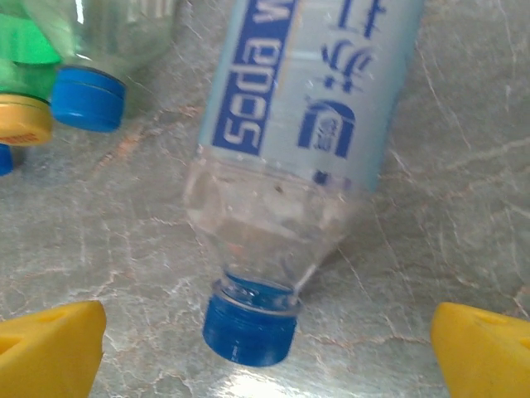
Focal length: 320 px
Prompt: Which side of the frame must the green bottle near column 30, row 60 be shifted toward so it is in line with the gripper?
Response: Right

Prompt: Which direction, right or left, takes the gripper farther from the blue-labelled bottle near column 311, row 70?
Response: Left

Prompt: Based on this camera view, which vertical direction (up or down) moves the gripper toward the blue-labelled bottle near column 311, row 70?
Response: Up

